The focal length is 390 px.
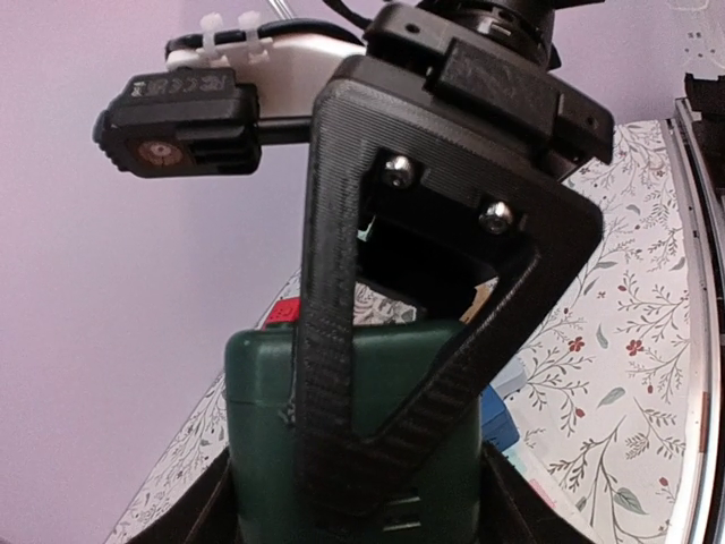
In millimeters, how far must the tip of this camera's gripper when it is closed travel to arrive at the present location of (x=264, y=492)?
30

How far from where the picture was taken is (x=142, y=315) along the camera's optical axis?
0.580 m

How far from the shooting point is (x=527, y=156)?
0.077 metres

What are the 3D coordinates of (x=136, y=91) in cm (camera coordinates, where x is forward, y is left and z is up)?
(10.0, 7.0, 5.5)

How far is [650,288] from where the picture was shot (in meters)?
0.333

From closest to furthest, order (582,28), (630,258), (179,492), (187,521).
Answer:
(187,521) < (630,258) < (179,492) < (582,28)

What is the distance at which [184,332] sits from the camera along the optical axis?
634 mm

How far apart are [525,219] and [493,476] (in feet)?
0.191

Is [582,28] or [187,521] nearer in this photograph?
[187,521]

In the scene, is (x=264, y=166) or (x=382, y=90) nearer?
(x=382, y=90)

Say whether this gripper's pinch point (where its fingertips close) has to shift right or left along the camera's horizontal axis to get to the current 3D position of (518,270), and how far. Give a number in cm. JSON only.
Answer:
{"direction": "right", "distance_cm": 3.3}

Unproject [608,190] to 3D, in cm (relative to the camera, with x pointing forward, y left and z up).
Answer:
(47.3, -36.1, 10.9)

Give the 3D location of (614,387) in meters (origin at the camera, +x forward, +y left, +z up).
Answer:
(0.290, -0.234, -0.111)

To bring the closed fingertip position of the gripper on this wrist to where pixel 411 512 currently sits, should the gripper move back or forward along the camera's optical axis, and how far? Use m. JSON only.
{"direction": "back", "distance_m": 0.020}

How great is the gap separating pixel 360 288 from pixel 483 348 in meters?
0.565

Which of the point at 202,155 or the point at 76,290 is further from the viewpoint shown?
the point at 76,290

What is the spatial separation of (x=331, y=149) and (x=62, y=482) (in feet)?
2.346

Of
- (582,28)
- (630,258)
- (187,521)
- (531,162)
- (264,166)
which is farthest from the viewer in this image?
(264,166)

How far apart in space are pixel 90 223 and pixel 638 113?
100.6cm

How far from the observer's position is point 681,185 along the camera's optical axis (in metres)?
0.394

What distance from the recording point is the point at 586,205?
7.3 cm

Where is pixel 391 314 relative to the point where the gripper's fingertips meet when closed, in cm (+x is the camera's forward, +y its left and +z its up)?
(45.3, -4.5, -1.6)

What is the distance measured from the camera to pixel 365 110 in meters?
0.071

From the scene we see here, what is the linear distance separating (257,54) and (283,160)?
733mm

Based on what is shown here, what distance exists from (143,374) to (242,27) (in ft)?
2.079

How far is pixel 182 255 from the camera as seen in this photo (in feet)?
2.102

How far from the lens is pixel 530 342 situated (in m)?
0.383
